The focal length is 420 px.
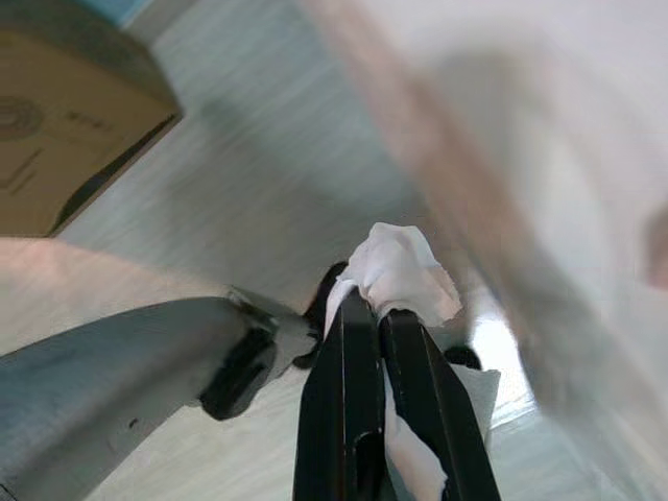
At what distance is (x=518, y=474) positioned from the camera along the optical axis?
550 millimetres

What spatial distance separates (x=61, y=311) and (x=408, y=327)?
37.05 inches

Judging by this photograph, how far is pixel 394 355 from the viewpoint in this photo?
0.258 feet

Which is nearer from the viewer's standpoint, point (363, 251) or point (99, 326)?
point (363, 251)

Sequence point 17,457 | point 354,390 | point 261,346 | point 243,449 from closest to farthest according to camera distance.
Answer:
1. point 354,390
2. point 17,457
3. point 261,346
4. point 243,449

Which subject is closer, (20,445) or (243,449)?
(20,445)

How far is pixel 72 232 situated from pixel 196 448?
481mm

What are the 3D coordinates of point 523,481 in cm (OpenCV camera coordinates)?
(24.4, 30.8, 54.7)

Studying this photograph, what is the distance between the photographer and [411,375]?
0.074 meters

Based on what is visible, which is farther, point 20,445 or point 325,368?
point 20,445

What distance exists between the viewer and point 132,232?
79.2 cm

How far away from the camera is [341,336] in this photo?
3.23 inches

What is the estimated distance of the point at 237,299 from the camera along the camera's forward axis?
378mm

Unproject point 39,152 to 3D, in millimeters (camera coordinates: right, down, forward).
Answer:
(-464, -144, 657)

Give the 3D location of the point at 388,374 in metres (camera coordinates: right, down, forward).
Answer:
(0.010, 0.023, 0.076)

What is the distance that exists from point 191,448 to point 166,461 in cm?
5.3

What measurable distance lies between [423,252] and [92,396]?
181 millimetres

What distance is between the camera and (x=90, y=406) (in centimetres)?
20.0

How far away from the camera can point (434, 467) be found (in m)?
0.062

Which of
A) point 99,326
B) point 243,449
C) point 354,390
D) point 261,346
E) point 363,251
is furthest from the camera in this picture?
point 243,449

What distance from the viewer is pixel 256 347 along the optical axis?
35.3 centimetres

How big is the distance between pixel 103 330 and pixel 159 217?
23.01 inches

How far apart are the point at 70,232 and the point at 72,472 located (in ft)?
2.545
